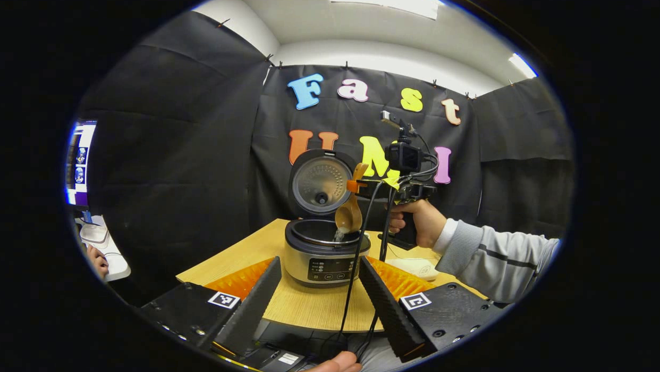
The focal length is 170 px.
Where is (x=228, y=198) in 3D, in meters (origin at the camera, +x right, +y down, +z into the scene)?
(-0.610, 0.087, 0.886)

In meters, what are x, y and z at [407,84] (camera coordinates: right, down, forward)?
(0.643, -0.943, 1.043)

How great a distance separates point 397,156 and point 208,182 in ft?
3.00

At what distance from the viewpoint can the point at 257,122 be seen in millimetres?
1014

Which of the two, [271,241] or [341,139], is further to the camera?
[341,139]

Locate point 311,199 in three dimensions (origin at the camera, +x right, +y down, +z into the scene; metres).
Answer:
(-0.059, 0.050, 0.540)

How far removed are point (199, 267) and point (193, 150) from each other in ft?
2.18

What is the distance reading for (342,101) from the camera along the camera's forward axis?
1062mm

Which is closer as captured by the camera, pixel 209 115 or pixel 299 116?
pixel 209 115

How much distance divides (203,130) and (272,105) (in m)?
0.55

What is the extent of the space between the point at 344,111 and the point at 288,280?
1.13 meters

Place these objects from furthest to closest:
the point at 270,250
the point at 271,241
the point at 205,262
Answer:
the point at 271,241, the point at 270,250, the point at 205,262

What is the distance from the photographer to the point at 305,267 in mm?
330

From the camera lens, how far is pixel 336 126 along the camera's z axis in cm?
107.2

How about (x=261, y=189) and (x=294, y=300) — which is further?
(x=261, y=189)

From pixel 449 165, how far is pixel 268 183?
130.1cm

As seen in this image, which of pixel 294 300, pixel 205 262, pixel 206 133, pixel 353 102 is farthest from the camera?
pixel 353 102

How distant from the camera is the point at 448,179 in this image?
3.365 feet

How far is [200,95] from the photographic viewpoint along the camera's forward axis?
22.56 inches

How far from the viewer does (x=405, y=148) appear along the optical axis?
278 millimetres

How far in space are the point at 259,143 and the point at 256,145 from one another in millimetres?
23

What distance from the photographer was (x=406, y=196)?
9.44 inches

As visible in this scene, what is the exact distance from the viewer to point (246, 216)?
103.1cm
